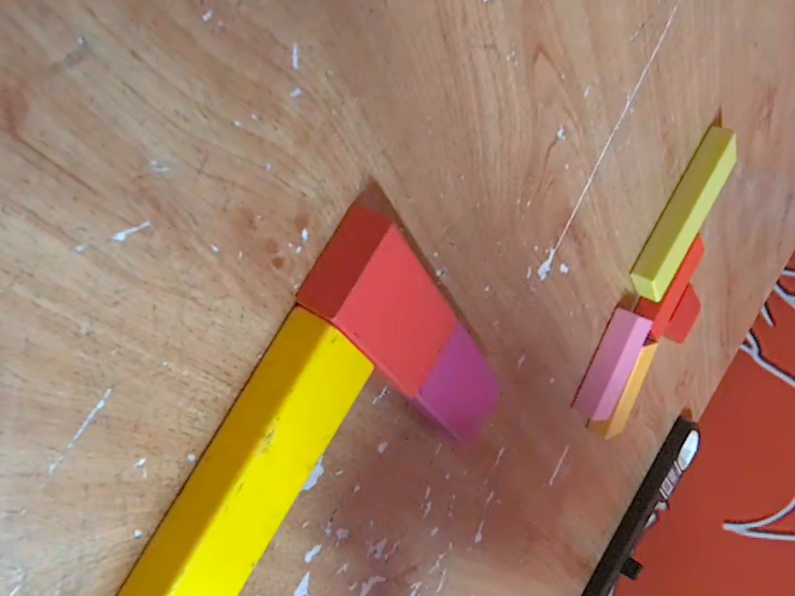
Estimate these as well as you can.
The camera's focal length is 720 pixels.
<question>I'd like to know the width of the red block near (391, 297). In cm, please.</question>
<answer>3.0 cm</answer>
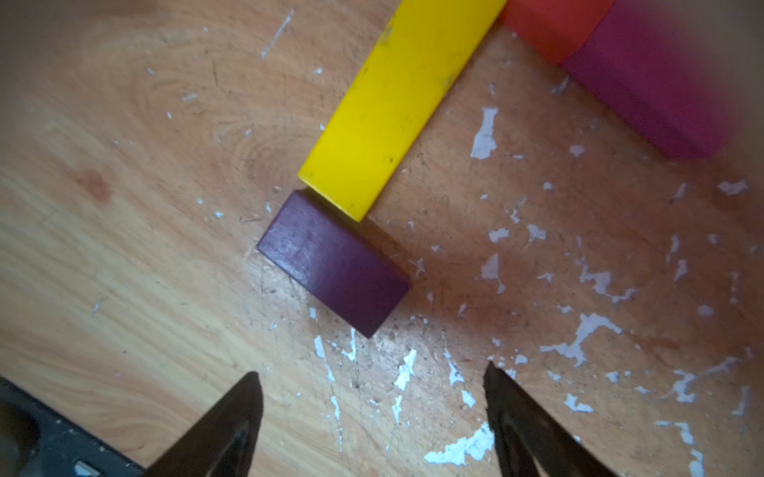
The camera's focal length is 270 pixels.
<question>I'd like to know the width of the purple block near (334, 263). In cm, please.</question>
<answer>3.1 cm</answer>
